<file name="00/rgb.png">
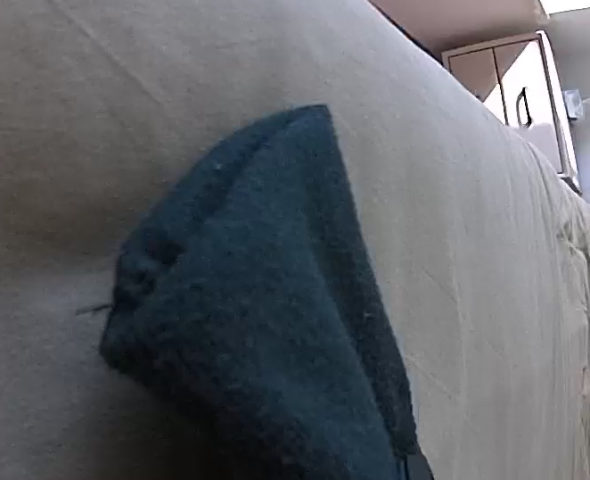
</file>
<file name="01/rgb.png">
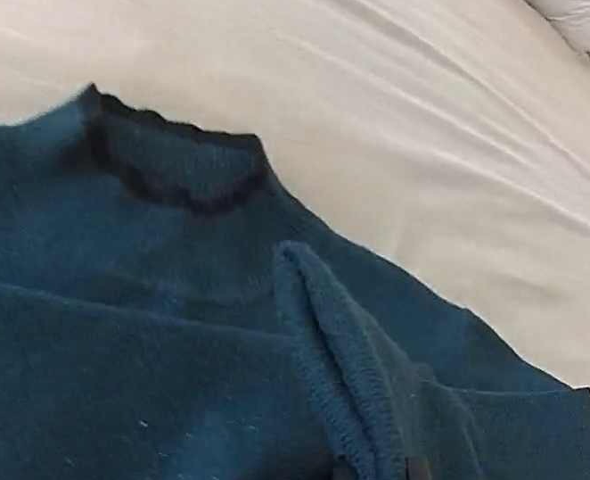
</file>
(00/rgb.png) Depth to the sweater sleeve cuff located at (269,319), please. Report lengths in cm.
Approximately 8.9 cm
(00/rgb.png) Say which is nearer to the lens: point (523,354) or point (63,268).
Point (63,268)
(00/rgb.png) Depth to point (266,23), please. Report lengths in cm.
Approximately 15.3 cm
